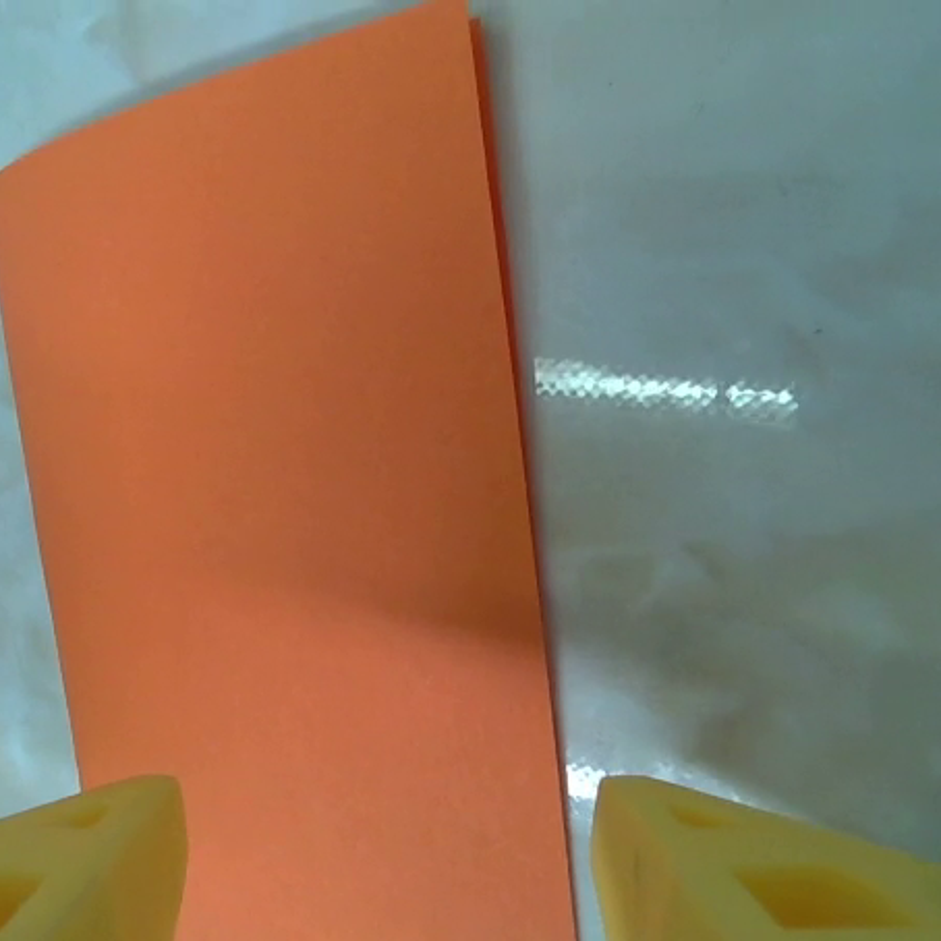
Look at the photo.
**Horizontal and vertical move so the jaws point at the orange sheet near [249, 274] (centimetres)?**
left by 2.0 centimetres; up by 5.1 centimetres

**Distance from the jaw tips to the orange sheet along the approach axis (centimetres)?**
5.4 centimetres

